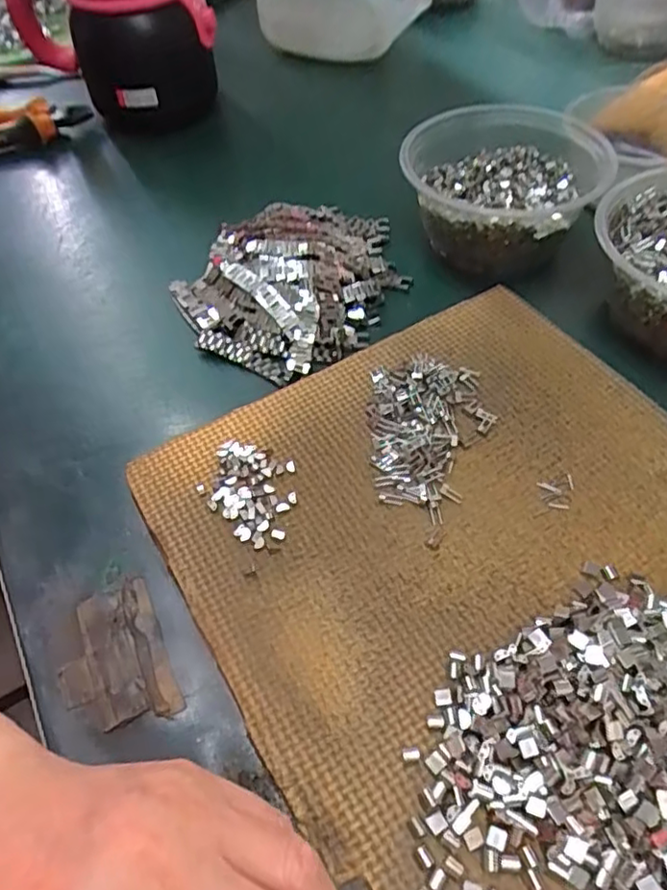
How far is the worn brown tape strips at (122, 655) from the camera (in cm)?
27.9
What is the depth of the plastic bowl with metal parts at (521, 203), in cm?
43.7
